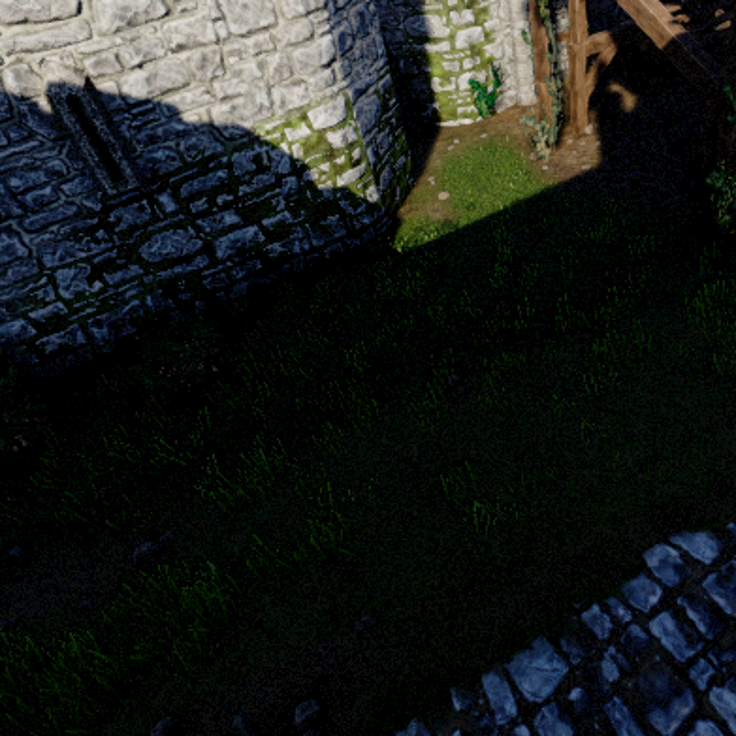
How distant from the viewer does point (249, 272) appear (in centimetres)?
1445

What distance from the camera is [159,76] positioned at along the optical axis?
11301mm

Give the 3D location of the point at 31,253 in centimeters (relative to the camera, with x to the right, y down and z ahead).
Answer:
(-651, -239, 1259)

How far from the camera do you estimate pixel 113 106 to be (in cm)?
1139

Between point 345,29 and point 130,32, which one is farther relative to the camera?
point 345,29

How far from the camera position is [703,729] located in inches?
169

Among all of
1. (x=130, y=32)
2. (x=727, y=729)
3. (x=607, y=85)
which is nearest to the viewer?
(x=727, y=729)

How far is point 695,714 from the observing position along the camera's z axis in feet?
14.3

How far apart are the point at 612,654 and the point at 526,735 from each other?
2.86 feet

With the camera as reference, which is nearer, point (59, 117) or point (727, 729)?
point (727, 729)

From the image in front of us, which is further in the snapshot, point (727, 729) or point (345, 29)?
point (345, 29)

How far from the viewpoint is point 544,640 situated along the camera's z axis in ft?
16.8

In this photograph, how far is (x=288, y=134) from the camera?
1276 centimetres

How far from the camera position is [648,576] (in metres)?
5.06

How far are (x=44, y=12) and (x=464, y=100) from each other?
11848 millimetres

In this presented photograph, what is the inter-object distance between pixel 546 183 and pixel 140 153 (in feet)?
31.4

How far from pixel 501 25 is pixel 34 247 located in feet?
45.6

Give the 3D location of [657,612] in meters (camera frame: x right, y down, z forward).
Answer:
(2.34, 1.91, 4.86)

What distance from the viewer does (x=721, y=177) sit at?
32.0 ft

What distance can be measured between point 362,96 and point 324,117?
1274 mm

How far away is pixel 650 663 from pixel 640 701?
26 cm

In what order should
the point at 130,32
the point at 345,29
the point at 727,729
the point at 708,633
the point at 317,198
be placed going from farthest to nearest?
the point at 317,198, the point at 345,29, the point at 130,32, the point at 708,633, the point at 727,729

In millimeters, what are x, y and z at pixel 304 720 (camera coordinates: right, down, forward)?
(-477, 2891, 5668)
